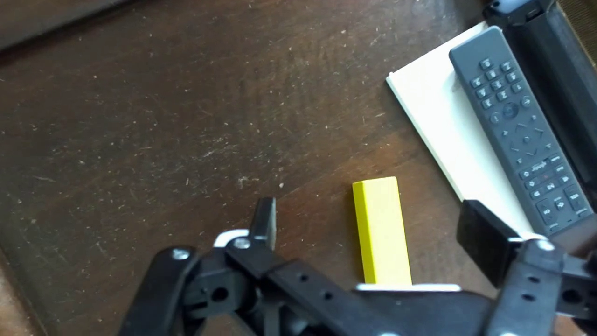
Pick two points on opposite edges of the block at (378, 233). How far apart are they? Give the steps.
Actual size ≈ 3.5 cm
Edge pixels: (358, 236), (404, 230)
Size in pixels = √((404 - 358)² + (236 - 230)²) = 46 px
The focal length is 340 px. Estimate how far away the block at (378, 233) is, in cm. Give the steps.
Distance = focal length · actual size / size in pixels = 340 · 3.5 / 46 = 25.9 cm
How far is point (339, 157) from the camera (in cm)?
27.8
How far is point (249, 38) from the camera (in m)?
0.276
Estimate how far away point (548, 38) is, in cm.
27.4
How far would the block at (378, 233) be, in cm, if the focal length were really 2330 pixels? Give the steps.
Distance = focal length · actual size / size in pixels = 2330 · 3.5 / 46 = 177.3 cm
